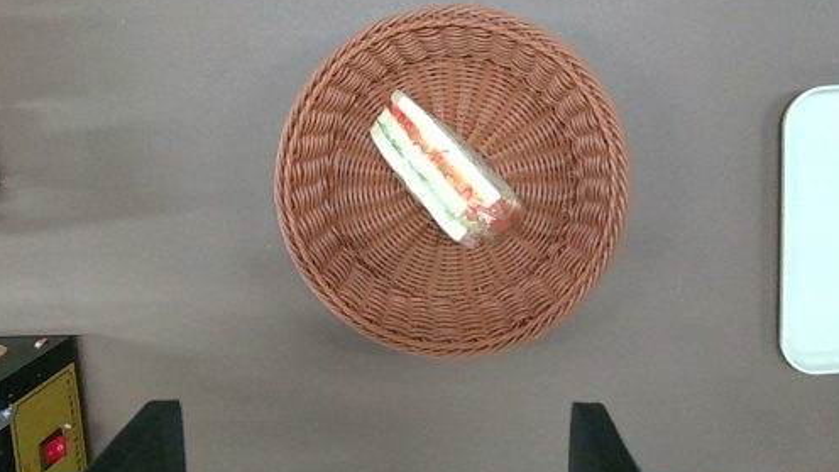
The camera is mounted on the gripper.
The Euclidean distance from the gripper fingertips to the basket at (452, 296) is 44 centimeters.
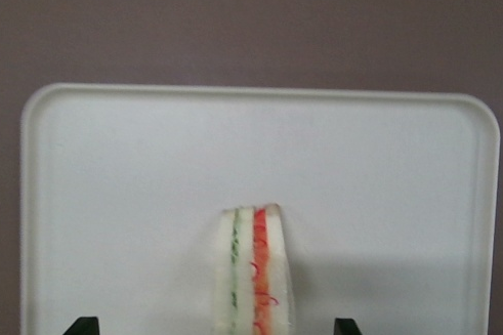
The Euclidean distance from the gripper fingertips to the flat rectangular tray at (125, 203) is 19 centimeters.
